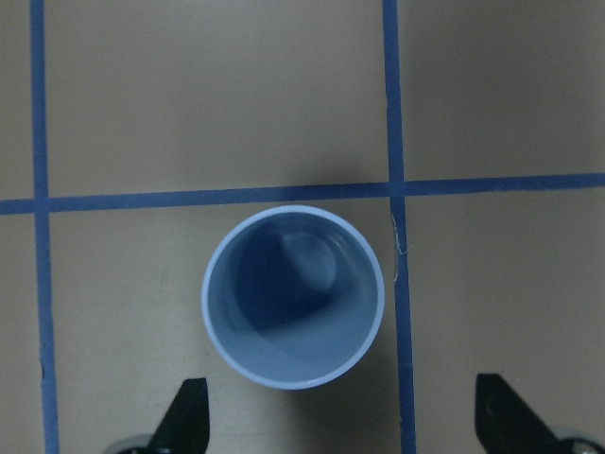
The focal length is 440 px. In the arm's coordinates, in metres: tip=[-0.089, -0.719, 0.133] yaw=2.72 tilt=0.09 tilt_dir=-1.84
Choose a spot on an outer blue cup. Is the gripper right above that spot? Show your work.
Outer blue cup: at (293, 288)
Where the gripper would land: (335, 367)
Offset right in the picture ≈ -0.022 m
Offset up in the picture ≈ 0.015 m
Picture right, in the arm's axes = (cos(yaw), sin(yaw)) = (cos(2.72), sin(2.72)) = (-0.912, 0.409)
Picture up, in the arm's axes = (-sin(yaw), cos(yaw)) = (-0.409, -0.912)
Move = offset right * picture right + offset up * picture up = -0.022 * (-0.912, 0.409) + 0.015 * (-0.409, -0.912) = (0.014, -0.023) m
Goal = tip + move = (-0.089, -0.719) + (0.014, -0.023) = (-0.075, -0.742) m
Distance to move = sqrt(0.014^2 + (-0.023)^2) = 0.027 m
Lined up (within 0.02 m)? 0.027 >= 0.02, so no
